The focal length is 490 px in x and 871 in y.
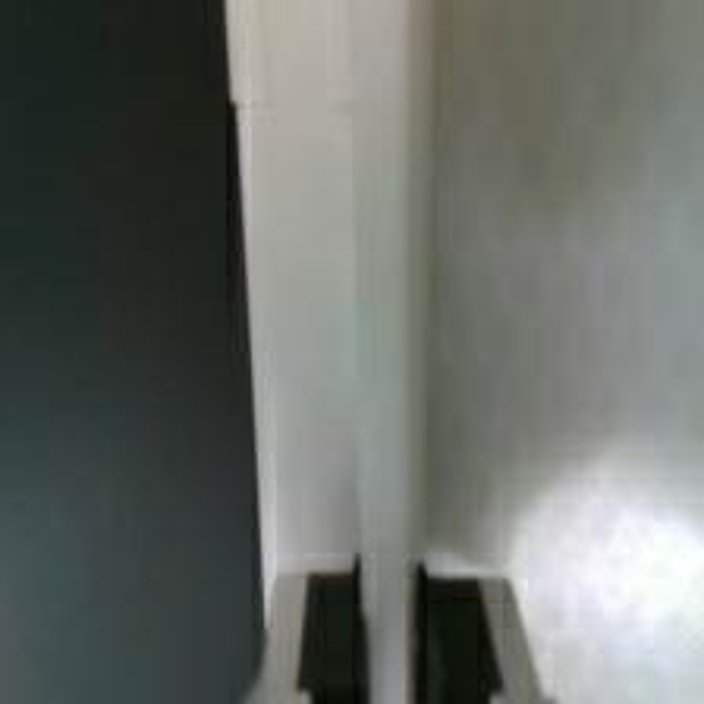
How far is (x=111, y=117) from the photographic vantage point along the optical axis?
12.0 cm

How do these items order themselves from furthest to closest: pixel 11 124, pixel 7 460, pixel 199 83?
pixel 7 460 → pixel 11 124 → pixel 199 83

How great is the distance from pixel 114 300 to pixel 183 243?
0.026m

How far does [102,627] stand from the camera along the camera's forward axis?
155 mm

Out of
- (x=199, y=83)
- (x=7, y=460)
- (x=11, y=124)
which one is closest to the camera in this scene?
(x=199, y=83)

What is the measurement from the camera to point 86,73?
0.121 metres

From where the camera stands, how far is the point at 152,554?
14.1 centimetres

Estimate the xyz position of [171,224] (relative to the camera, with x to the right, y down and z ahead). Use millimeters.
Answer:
(-44, -16, 119)

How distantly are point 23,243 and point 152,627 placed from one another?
71 mm

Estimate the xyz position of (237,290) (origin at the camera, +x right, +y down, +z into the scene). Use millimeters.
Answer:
(-28, -7, 117)

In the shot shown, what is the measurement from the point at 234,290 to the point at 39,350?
0.069 metres

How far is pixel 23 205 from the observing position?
0.136 metres

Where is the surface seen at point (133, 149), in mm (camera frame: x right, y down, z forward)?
(-54, -27, 119)

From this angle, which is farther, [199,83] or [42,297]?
[42,297]

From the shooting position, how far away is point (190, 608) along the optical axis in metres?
0.139

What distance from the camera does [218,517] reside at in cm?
13.0

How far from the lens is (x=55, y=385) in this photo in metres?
0.144

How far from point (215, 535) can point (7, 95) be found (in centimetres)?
8.6

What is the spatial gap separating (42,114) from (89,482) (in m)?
0.059

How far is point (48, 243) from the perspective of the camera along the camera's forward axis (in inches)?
5.33

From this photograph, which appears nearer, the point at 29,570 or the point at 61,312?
the point at 61,312

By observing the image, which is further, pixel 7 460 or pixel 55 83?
pixel 7 460

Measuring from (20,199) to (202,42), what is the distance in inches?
2.62
